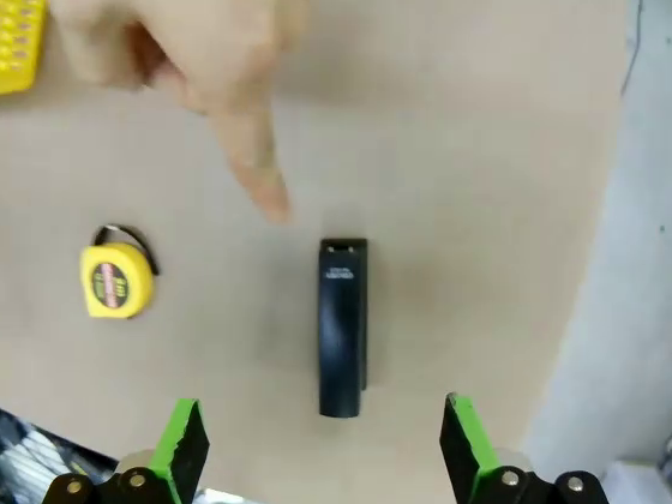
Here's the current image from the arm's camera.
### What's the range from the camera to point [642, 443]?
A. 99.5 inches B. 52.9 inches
B. 52.9 inches

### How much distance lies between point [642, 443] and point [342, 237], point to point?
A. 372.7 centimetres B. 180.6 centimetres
B. 180.6 centimetres

